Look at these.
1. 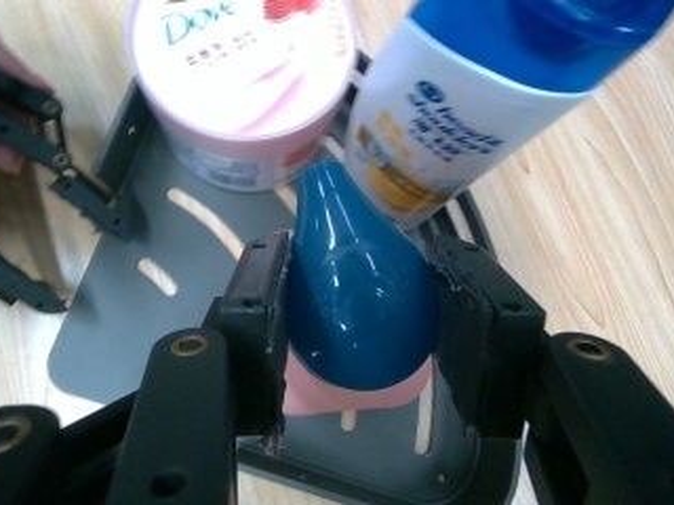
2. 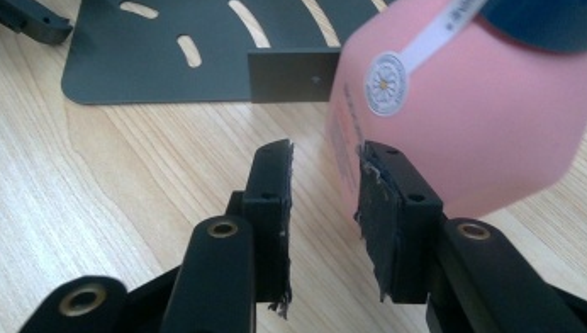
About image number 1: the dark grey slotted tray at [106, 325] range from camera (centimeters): 22.4
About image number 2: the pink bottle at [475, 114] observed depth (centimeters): 9.2
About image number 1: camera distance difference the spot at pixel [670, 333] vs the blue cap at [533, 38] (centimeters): 16.6
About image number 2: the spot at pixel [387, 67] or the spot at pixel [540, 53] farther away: spot at pixel [387, 67]
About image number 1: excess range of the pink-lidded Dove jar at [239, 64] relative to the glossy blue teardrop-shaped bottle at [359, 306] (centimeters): 9.2
